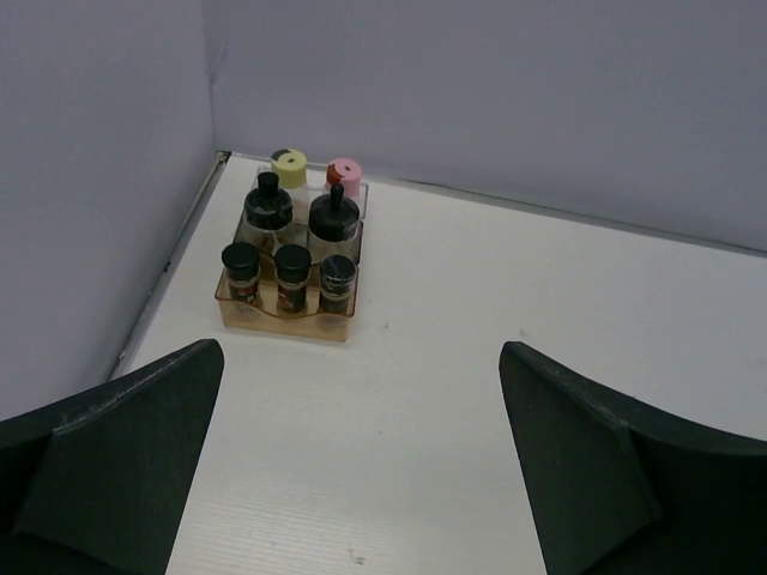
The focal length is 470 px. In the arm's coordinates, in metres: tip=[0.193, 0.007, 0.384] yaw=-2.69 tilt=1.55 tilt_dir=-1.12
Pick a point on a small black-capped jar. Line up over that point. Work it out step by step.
Small black-capped jar: pixel (291, 258)
Going straight down, the gripper lands at: (313, 556)
Offset right in the picture ≈ -0.054 m
Offset up in the picture ≈ 0.278 m
Picture right, in the arm's axes = (cos(yaw), sin(yaw)) = (cos(-2.69), sin(-2.69)) = (-0.900, -0.436)
Picture up, in the arm's axes = (-sin(yaw), cos(yaw)) = (0.436, -0.900)
Move = offset right × picture right + offset up × picture up = -0.054 × (-0.900, -0.436) + 0.278 × (0.436, -0.900) = (0.170, -0.227) m
New position = tip + move = (0.193, 0.007) + (0.170, -0.227) = (0.363, -0.220) m
Distance to move = √(0.170² + (-0.227)²) = 0.284 m
Lined up before moving (within 0.02 m)? 0.284 ≥ 0.02, so no
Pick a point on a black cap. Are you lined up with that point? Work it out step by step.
Black cap: pixel (333, 215)
Going straight down, the gripper lands at: (313, 556)
Offset right in the picture ≈ -0.012 m, after correcting for the viewing angle (in raw pixels, the point is right of the landing spot)
Offset up in the picture ≈ 0.346 m
Picture right, in the arm's axes = (cos(yaw), sin(yaw)) = (cos(-2.69), sin(-2.69)) = (-0.900, -0.436)
Picture up, in the arm's axes = (-sin(yaw), cos(yaw)) = (0.436, -0.900)
Move = offset right × picture right + offset up × picture up = -0.012 × (-0.900, -0.436) + 0.346 × (0.436, -0.900) = (0.162, -0.306) m
New position = tip + move = (0.193, 0.007) + (0.162, -0.306) = (0.355, -0.299) m
Distance to move = √(0.162² + (-0.306)²) = 0.346 m
Lined up (within 0.02 m)? 0.346 ≥ 0.02, so no
